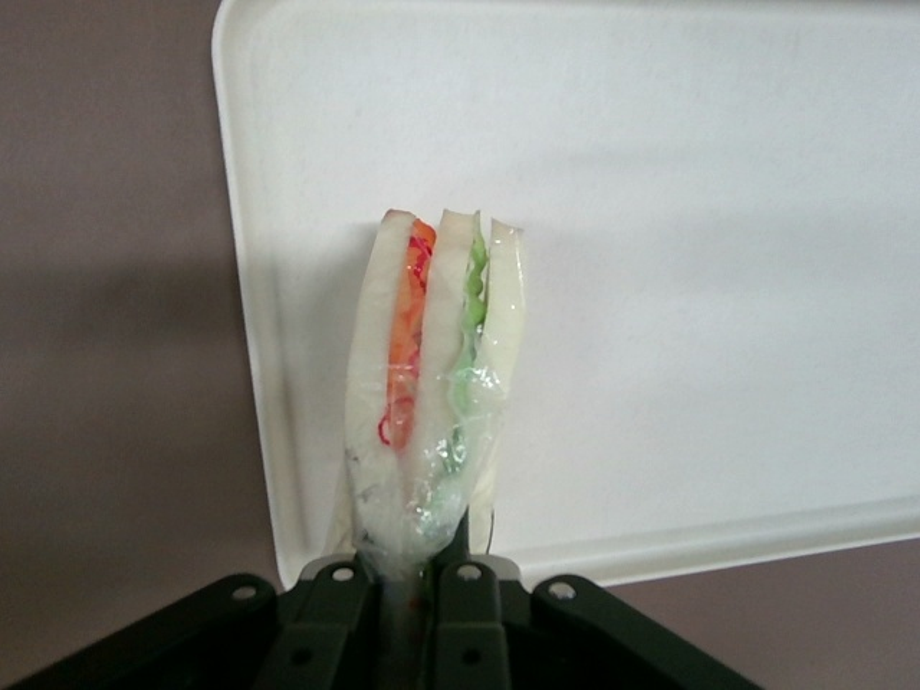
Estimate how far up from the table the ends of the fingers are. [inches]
around 3.4 inches
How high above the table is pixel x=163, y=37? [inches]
around 0.0 inches
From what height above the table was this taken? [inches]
around 9.1 inches
